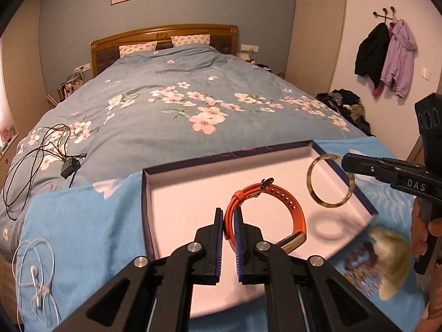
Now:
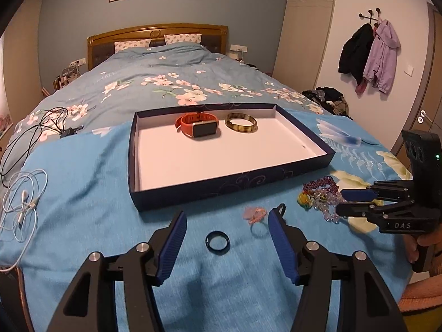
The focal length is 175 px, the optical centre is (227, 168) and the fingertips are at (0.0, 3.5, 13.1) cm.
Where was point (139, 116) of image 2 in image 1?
[149, 173]
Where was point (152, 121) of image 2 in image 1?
[165, 176]
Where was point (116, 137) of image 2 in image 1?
[124, 203]
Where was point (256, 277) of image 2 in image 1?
out of view
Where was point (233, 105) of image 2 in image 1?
[266, 148]
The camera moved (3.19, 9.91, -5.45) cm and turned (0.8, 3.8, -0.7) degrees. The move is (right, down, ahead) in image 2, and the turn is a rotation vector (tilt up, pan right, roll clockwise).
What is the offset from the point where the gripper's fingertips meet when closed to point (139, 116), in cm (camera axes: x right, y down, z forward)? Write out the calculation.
Match in image 1: (149, 173)
Lens distortion: too large to triangulate
Depth by eye ≈ 27.1 cm
Right of the camera ≈ -15.4 cm
Down from the camera ≈ -9.1 cm
From the fingertips = (right, down, depth) - fingertips = (-15.4, -9.1, 27.1) - (0.0, 3.5, 13.1) = (-15.4, -12.6, 14.0) cm
Would closing now pinch that exact spot? no
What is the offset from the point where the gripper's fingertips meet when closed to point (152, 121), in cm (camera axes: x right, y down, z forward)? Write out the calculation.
Match in image 1: (165, 176)
Lens distortion: too large to triangulate
Depth by eye ≈ 28.4 cm
Right of the camera ≈ -13.3 cm
Down from the camera ≈ -8.4 cm
From the fingertips = (right, down, depth) - fingertips = (-13.3, -8.4, 28.4) - (0.0, 3.5, 13.1) = (-13.3, -11.9, 15.3) cm
Would closing now pinch that exact spot? no
